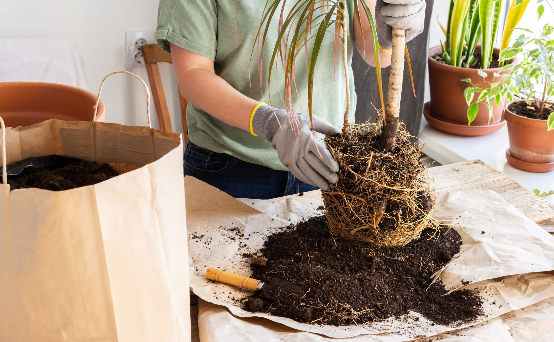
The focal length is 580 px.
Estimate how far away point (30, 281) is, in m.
0.661
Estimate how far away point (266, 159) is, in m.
1.244
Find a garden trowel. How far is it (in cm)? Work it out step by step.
Location: (259, 285)
Opposite edges: (206, 273), (302, 295)
Size in pixels = sqrt((302 - 206)^2 + (295 - 273)^2) = 98 px
Actual size: about 16.0 cm
Depth = focal length * actual size / size in pixels = 580 * 16.0 / 98 = 94.7 cm
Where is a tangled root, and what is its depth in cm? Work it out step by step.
Location: (378, 189)
Opposite edges: (356, 125), (397, 244)
Size in pixels = sqrt((397 - 356)^2 + (244 - 125)^2) = 126 px
Actual size: about 21.8 cm
Depth = focal length * actual size / size in pixels = 580 * 21.8 / 126 = 100.3 cm
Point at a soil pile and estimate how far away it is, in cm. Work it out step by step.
Location: (361, 277)
Opposite edges: (251, 267), (481, 300)
Size in pixels = sqrt((481 - 251)^2 + (300 - 267)^2) = 232 px
Actual size: about 38.5 cm
Depth = focal length * actual size / size in pixels = 580 * 38.5 / 232 = 96.2 cm
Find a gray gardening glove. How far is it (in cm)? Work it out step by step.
Location: (298, 145)
Opposite edges: (258, 107), (336, 181)
Size in pixels = sqrt((336 - 258)^2 + (181 - 107)^2) = 108 px
Actual size: about 19.6 cm
Depth = focal length * actual size / size in pixels = 580 * 19.6 / 108 = 105.3 cm
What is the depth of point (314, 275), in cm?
95.8
